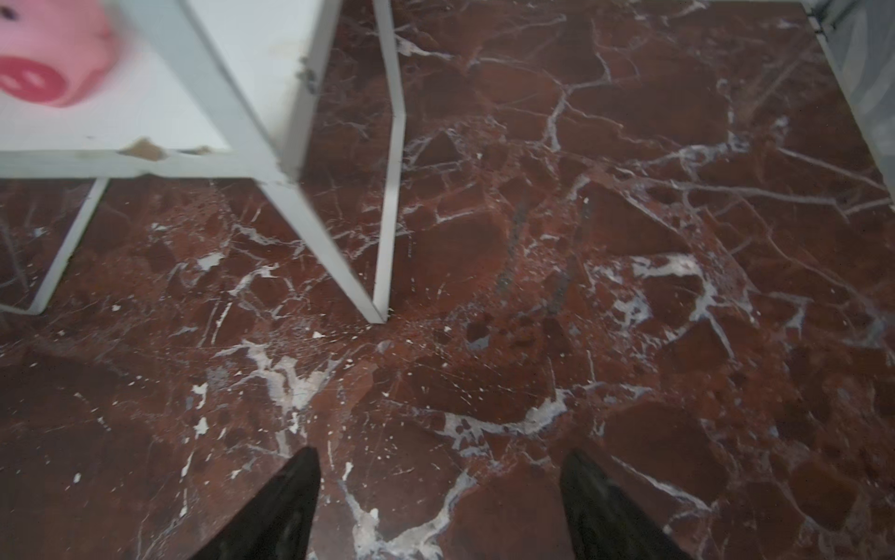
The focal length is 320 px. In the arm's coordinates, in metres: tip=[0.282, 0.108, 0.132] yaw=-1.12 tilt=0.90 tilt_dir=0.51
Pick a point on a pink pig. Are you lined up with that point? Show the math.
Pink pig: at (63, 22)
Spot straight below the gripper: (446, 448)
Offset right in the picture: about -0.109 m
Offset up in the picture: about 0.115 m
Picture right, in the arm's axes = (cos(yaw), sin(yaw)) = (cos(-1.12), sin(-1.12)) = (0.436, -0.900)
Picture up, in the arm's axes = (-sin(yaw), cos(yaw)) = (0.900, 0.436)
Move = offset right * picture right + offset up * picture up = -0.109 * (0.436, -0.900) + 0.115 * (0.900, 0.436) = (0.056, 0.148) m
Target = tip + move = (0.282, 0.108) + (0.056, 0.148) = (0.338, 0.256) m
Length of the move = sqrt(0.056^2 + 0.148^2) = 0.158 m
Lined up (within 0.02 m)? 0.158 >= 0.02, so no
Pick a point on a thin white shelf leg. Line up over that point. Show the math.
Thin white shelf leg: at (72, 238)
Spot straight below the gripper: (446, 448)
Offset right in the picture: about -0.331 m
Offset up in the picture: about 0.159 m
Picture right, in the arm's axes = (cos(yaw), sin(yaw)) = (cos(-1.12), sin(-1.12)) = (0.436, -0.900)
Picture up, in the arm's axes = (-sin(yaw), cos(yaw)) = (0.900, 0.436)
Move = offset right * picture right + offset up * picture up = -0.331 * (0.436, -0.900) + 0.159 * (0.900, 0.436) = (-0.001, 0.367) m
Target = tip + move = (0.282, 0.108) + (-0.001, 0.367) = (0.281, 0.475) m
Length of the move = sqrt((-0.001)^2 + 0.367^2) = 0.367 m
Already lined up (within 0.02 m)? 0.367 >= 0.02, so no
